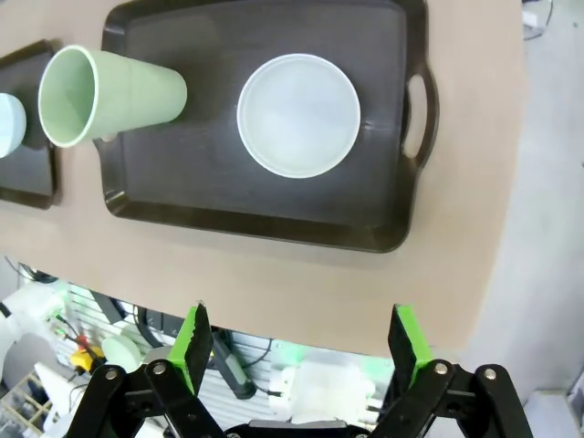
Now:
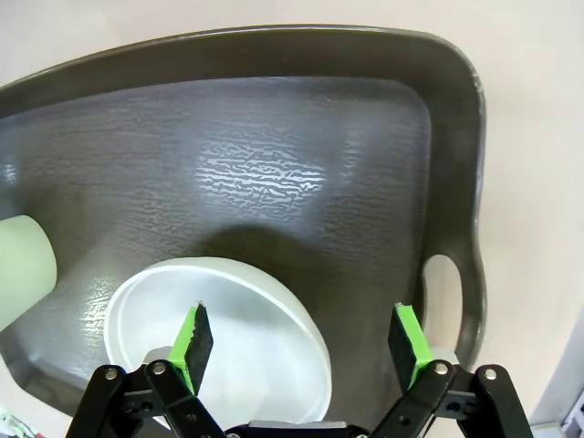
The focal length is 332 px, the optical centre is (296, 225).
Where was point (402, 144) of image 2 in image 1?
[391, 28]
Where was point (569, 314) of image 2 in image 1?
[508, 136]
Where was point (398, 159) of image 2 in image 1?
[389, 35]
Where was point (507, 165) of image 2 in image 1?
[447, 41]
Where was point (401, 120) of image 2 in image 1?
[390, 18]
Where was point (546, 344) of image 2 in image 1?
[495, 156]
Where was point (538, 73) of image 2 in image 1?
out of view
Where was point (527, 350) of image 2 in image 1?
[482, 157]
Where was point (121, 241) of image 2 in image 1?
[240, 77]
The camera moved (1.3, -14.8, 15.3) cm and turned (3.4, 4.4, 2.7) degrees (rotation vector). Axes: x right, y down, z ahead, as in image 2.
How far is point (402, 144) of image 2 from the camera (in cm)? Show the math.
Match in image 1: (391, 28)
Lens distortion: too large to triangulate
Depth by eye ~ 15.3 cm
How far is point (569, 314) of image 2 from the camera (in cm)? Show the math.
Match in image 1: (508, 136)
Lens distortion: too large to triangulate
Depth by eye ~ 16.5 cm
